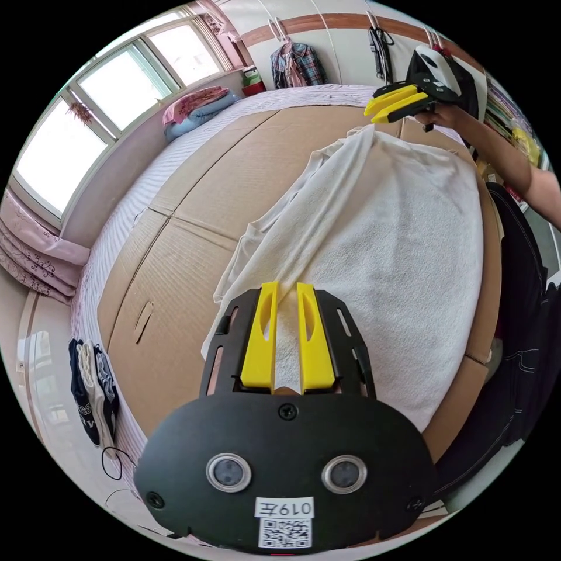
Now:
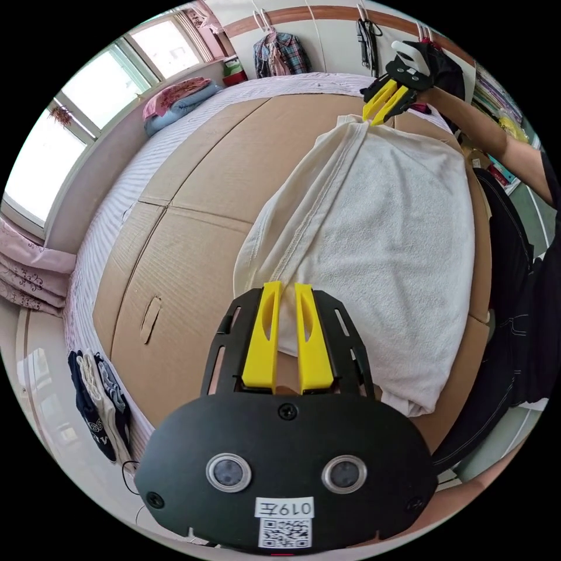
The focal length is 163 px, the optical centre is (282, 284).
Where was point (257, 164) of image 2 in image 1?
[252, 179]
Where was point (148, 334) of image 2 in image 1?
[139, 335]
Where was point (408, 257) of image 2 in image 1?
[396, 285]
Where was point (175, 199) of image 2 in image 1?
[177, 210]
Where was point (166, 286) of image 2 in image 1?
[159, 293]
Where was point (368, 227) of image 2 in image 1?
[352, 249]
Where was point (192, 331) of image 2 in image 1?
[174, 339]
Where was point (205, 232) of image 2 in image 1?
[197, 246]
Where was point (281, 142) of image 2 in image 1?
[279, 157]
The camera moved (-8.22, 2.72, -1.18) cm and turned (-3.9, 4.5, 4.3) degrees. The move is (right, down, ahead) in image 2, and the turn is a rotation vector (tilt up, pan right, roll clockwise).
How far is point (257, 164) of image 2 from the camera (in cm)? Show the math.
Same point in image 1: (252, 179)
Lens distortion: too large to triangulate
Estimated depth ≈ 46.7 cm
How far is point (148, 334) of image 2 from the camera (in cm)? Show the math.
Same point in image 1: (139, 335)
Lens distortion: too large to triangulate
Estimated depth ≈ 40.9 cm
